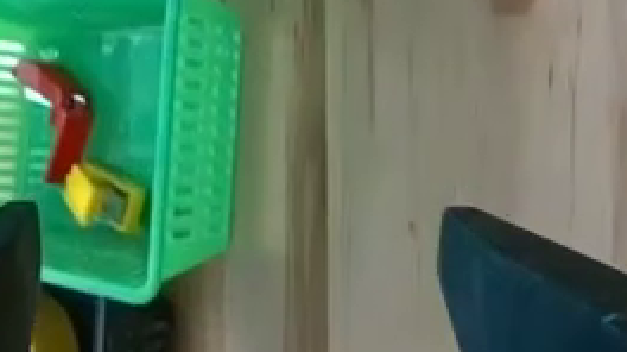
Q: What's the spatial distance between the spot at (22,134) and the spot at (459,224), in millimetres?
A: around 292 millimetres
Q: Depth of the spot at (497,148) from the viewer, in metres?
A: around 0.245 metres
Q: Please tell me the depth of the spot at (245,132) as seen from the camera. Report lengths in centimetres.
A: around 29.2 centimetres
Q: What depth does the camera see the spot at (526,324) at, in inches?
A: around 3.6 inches
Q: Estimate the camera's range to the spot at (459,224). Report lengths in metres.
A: around 0.105 metres
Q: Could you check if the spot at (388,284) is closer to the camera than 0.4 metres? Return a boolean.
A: true
